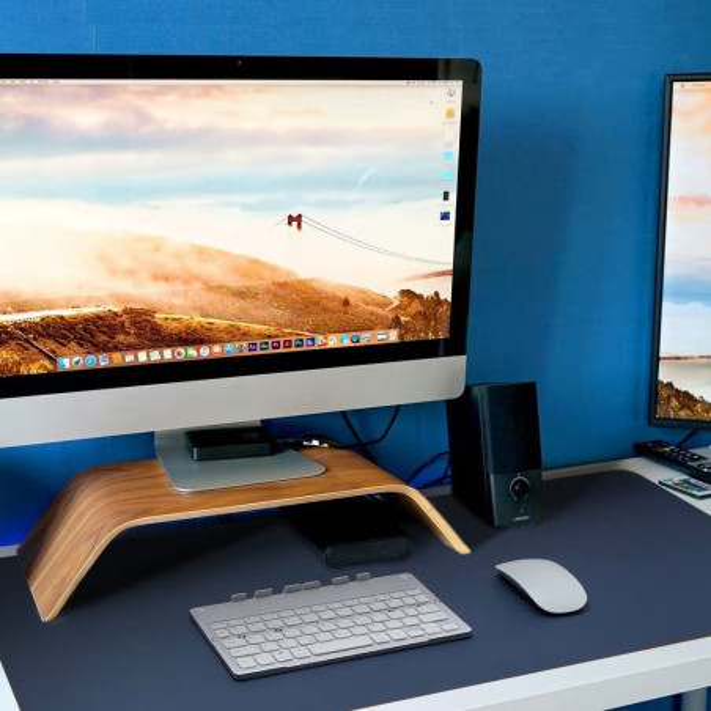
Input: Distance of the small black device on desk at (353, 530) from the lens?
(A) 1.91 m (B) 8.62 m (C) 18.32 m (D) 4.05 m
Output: (A)
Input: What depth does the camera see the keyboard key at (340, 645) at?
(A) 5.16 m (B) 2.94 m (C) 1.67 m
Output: (C)
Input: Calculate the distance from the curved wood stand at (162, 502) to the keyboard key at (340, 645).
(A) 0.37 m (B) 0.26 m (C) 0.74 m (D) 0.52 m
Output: (B)
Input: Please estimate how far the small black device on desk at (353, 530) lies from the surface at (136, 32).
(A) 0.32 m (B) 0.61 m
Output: (B)
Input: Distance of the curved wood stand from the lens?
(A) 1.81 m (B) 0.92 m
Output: (A)
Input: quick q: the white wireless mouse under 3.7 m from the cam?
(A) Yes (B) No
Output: (A)
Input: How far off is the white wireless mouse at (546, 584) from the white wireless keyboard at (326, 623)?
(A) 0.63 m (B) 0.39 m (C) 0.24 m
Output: (C)
